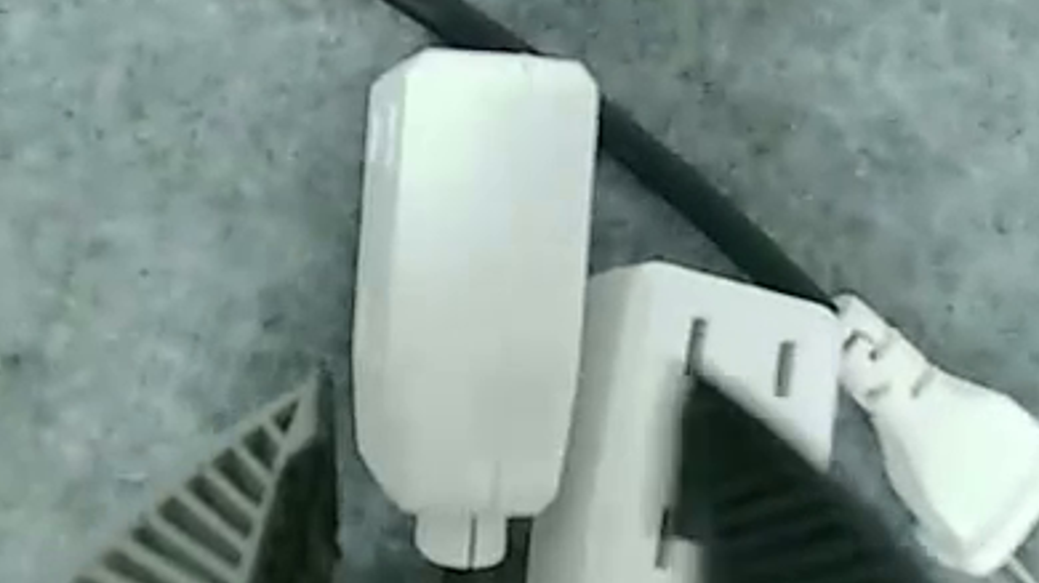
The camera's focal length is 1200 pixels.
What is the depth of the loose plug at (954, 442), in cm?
17.1
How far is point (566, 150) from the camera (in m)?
0.13
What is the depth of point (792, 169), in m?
0.17
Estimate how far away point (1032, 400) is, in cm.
18.0
